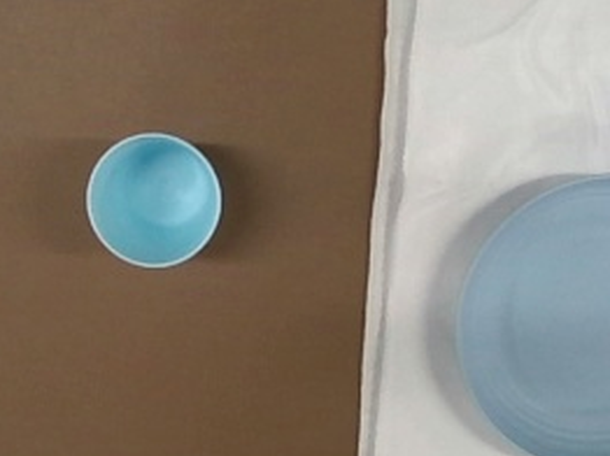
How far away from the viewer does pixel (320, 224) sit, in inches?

23.5 inches, roughly.

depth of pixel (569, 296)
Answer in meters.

The camera is 0.605 meters from pixel (569, 296).

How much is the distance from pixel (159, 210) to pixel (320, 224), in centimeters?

About 10.5 centimeters apart.

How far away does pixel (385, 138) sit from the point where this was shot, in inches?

Somewhere near 23.3 inches.

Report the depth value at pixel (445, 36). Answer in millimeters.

I'd estimate 584 millimeters.

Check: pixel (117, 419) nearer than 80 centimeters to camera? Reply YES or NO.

YES

